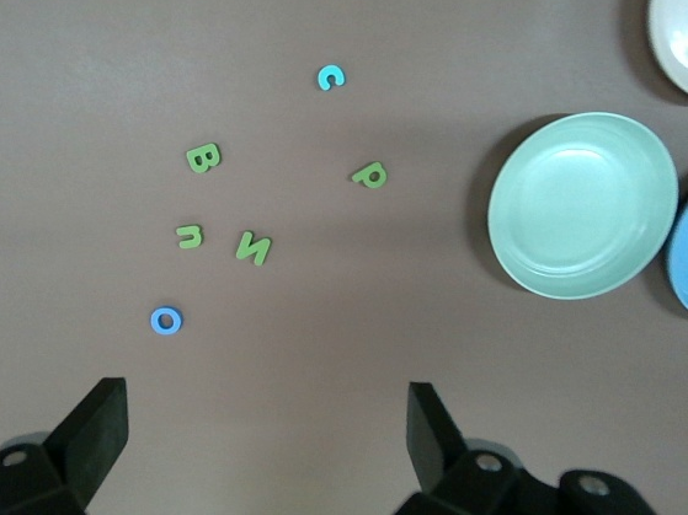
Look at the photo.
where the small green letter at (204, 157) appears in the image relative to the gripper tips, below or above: Above
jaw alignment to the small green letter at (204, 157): Left: 8.4 centimeters / up: 10.2 centimeters
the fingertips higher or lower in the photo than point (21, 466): Higher
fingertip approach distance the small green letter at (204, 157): 32.8 centimeters
